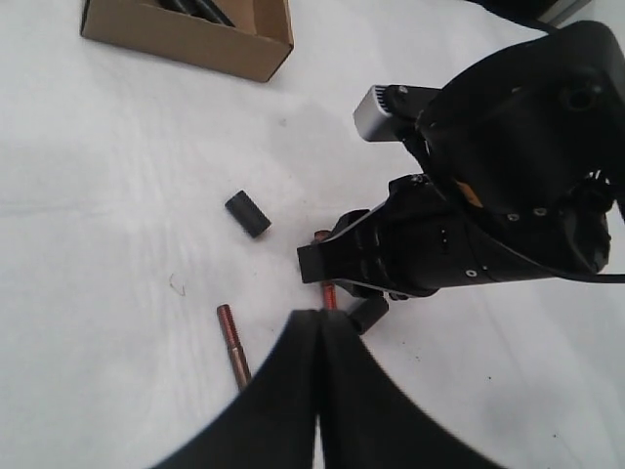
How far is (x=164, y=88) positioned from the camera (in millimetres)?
375

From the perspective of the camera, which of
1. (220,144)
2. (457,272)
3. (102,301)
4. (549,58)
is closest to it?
(549,58)

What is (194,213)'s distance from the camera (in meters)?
0.348

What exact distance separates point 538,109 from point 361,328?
0.237m

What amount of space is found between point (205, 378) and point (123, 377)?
0.049 meters

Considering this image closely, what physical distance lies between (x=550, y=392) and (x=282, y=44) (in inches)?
16.07

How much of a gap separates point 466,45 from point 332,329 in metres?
0.634

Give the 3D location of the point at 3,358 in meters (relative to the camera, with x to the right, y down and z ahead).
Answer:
(-0.165, 0.077, 0.259)

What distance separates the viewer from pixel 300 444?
65mm

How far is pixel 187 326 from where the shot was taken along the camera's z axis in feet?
1.032

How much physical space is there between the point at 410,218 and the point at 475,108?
94 mm

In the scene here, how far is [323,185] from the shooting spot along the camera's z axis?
423 mm

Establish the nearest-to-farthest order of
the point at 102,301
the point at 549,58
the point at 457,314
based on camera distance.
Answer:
the point at 549,58 → the point at 102,301 → the point at 457,314

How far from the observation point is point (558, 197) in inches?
7.60

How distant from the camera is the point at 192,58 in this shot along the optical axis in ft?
1.268

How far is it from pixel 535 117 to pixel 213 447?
16.0 centimetres

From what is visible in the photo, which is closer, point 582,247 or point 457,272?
point 582,247

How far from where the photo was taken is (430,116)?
20.5 centimetres

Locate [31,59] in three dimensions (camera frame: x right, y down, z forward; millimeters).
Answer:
(-190, -105, 329)

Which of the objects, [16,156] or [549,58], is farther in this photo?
[16,156]

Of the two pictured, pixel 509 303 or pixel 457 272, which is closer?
pixel 457 272

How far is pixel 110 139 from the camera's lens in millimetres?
337

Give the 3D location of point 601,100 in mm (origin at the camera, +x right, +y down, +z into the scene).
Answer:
(99, -39, 168)
